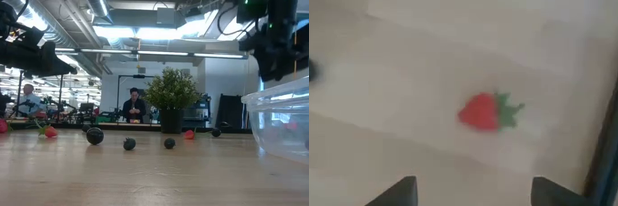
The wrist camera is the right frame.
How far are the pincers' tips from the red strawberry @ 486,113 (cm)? 15.8
